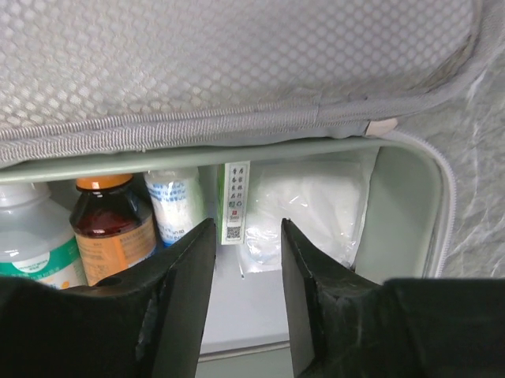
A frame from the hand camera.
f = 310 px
Query: Operator check: the white bottle at pixel x=39, y=251 left or right of TCP?
Result: left
